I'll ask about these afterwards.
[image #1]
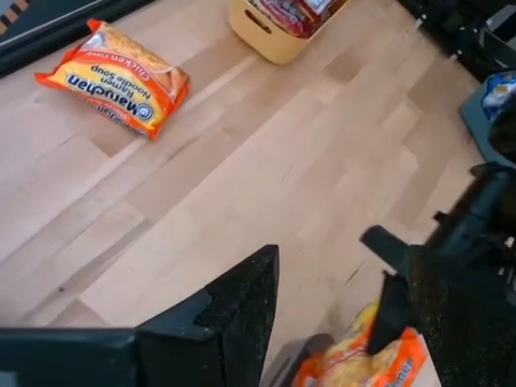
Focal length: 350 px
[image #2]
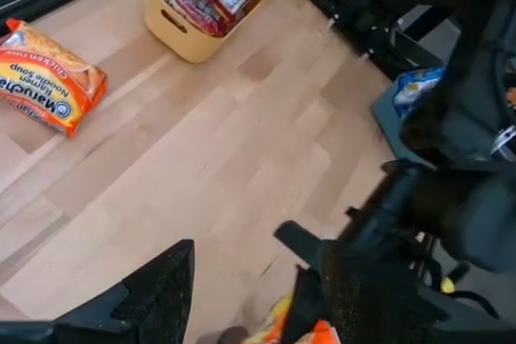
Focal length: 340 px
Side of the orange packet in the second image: left.
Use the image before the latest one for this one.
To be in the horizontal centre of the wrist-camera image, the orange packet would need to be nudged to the right.
